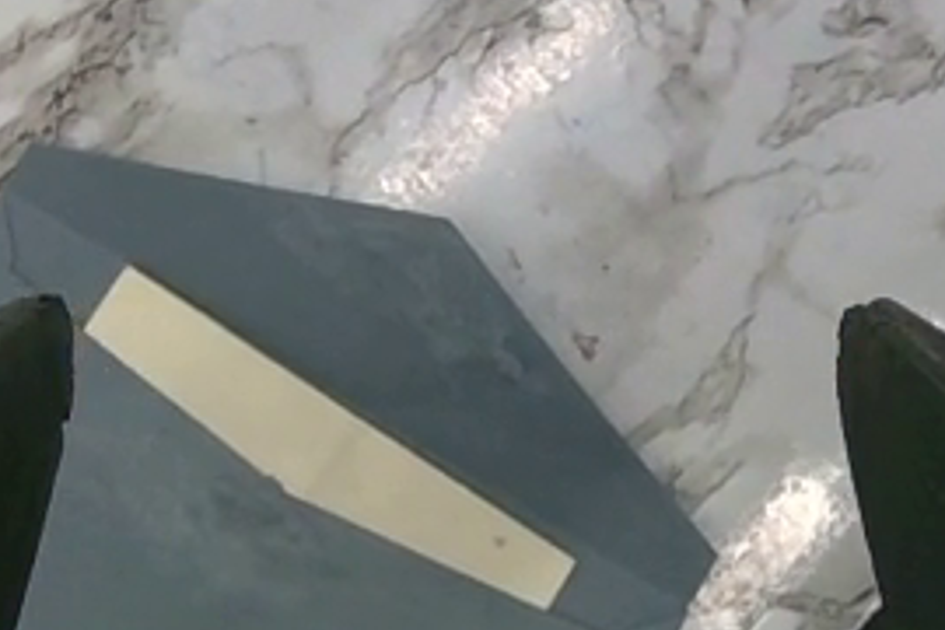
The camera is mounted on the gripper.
Q: Let me know the length of the letter. Use cm.
A: 14.5 cm
Q: How wide must the gripper open to fit around the letter? Use cm.
A: 2.6 cm
Q: Tell me how far into the scene the letter sits, measured from the camera. Use cm.
A: 36.8 cm
